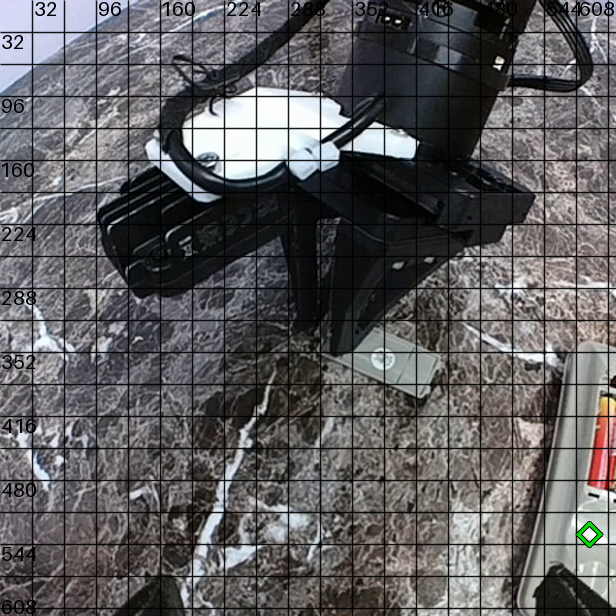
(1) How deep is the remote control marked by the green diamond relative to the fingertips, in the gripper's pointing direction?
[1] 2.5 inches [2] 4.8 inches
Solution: [1]
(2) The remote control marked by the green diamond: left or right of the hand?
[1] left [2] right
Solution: [2]
